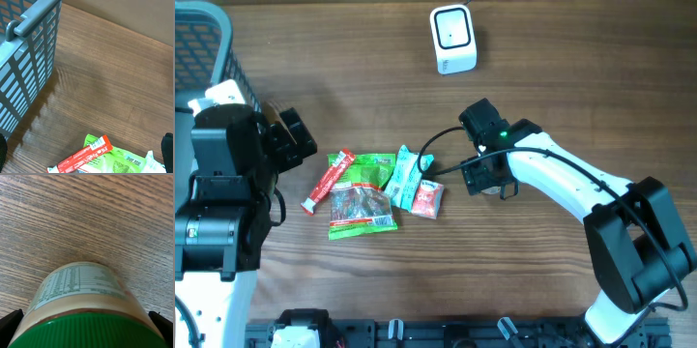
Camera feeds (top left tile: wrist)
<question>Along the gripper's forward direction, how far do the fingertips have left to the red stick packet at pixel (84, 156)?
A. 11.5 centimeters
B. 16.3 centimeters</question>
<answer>B</answer>
